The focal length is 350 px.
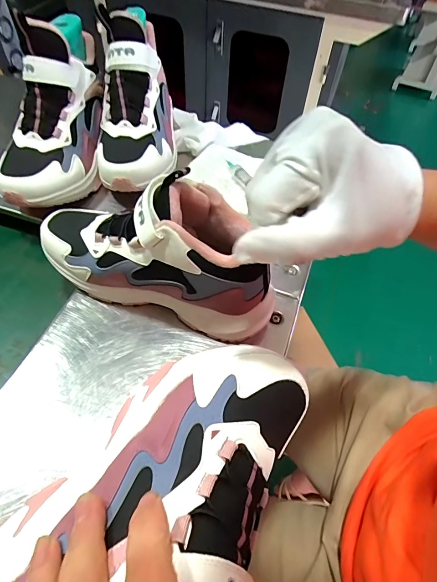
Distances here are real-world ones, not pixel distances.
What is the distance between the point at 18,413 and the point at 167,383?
6.49 inches

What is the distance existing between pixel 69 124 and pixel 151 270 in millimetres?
266

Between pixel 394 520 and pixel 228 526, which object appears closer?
pixel 228 526

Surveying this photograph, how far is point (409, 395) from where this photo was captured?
0.431m

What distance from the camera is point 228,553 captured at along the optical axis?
0.173 metres

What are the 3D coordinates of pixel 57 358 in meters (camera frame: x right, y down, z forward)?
(-0.157, 0.067, 0.344)

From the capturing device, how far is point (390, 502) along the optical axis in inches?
13.42

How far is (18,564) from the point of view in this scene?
0.594ft

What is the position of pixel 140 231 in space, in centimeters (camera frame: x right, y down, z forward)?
(-6.2, -4.7, 28.2)

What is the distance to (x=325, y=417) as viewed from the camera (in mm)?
489

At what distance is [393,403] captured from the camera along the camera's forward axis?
0.437m

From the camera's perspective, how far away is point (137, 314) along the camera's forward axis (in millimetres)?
368

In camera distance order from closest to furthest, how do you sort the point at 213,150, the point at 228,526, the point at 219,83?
the point at 228,526 < the point at 213,150 < the point at 219,83

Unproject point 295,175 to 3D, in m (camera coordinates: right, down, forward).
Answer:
(0.038, -0.057, 0.175)

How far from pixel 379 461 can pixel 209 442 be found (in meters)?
0.276

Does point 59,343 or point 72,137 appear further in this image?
point 72,137

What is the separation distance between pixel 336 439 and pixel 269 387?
293mm

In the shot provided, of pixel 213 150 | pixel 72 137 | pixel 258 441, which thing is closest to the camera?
pixel 258 441

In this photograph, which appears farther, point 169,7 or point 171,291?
point 169,7

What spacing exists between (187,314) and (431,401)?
1.040 feet

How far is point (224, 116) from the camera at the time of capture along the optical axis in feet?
5.347

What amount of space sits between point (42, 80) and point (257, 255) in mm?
399

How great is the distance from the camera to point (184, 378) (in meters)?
0.243
